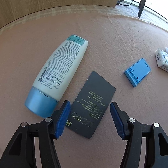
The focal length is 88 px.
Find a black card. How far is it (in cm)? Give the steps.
Position in the image: (91, 105)
Edge pixels: (76, 97), (104, 113)
Apparent span = √((104 − 76)² + (113 − 97)²) = 32 px
Real span ≈ 5.0 cm
Depth = focal length × real span / apparent span = 88 × 5.0 / 32 = 13.8 cm
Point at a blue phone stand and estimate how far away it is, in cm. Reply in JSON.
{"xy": [138, 72], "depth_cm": 16.1}
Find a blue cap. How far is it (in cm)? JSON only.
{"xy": [41, 103], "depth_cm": 9.4}
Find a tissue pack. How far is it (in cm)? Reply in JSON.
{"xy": [164, 60], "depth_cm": 17.1}
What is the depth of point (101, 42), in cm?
17.1
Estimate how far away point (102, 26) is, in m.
0.192
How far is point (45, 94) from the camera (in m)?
0.098
